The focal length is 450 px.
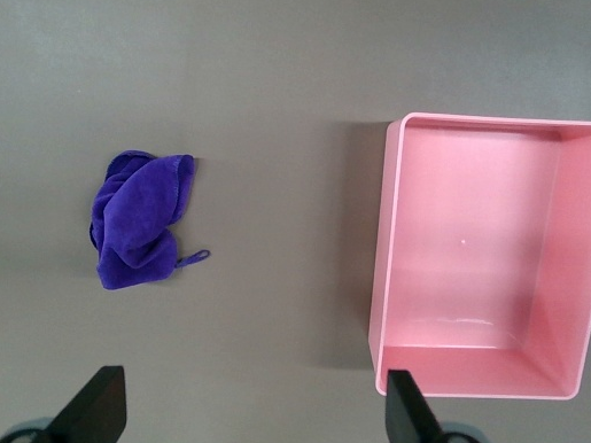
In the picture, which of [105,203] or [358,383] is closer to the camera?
[105,203]

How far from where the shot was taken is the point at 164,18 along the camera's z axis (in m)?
0.511

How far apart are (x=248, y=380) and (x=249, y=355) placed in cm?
3.9

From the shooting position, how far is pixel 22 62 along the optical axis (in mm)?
517

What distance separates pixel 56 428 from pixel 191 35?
490 mm

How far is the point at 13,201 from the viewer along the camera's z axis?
0.554m

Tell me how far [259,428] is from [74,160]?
0.445m

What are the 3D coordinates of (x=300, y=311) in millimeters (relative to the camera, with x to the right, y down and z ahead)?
(6, 121, 597)

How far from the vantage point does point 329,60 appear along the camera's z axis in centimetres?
52.6

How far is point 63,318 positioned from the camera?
0.591 metres

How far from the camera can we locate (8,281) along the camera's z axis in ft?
1.893

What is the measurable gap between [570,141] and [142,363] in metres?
0.622

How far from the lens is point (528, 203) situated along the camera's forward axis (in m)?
0.569

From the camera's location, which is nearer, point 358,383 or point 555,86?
point 555,86

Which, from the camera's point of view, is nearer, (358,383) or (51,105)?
(51,105)

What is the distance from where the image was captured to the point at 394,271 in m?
0.584

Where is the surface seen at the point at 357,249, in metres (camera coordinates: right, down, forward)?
(0.080, 0.036, 0.579)

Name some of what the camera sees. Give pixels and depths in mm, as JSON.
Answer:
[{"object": "purple cloth", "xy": [140, 218], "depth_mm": 503}, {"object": "pink bin", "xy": [379, 284], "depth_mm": 534}]
